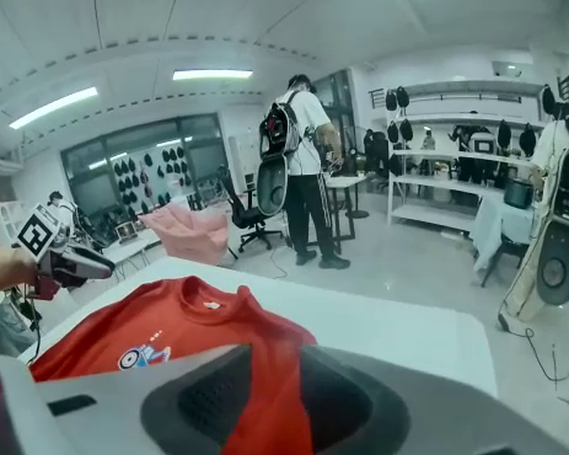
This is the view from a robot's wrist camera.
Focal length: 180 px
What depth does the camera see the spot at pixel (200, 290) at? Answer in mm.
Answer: 314 mm.
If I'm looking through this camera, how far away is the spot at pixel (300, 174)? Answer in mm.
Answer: 1444 mm.
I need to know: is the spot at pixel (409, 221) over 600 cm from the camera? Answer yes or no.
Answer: No.
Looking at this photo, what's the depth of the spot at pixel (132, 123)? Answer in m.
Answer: 3.018 m.
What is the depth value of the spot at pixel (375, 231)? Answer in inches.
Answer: 94.6 in.
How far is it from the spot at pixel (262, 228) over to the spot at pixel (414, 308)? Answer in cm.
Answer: 251.5 cm.
